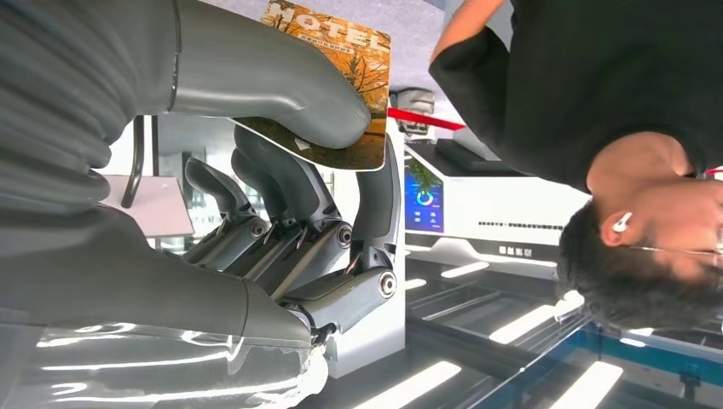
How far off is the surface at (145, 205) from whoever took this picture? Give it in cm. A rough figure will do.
95 centimeters

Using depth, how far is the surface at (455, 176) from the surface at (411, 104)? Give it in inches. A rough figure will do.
122 inches

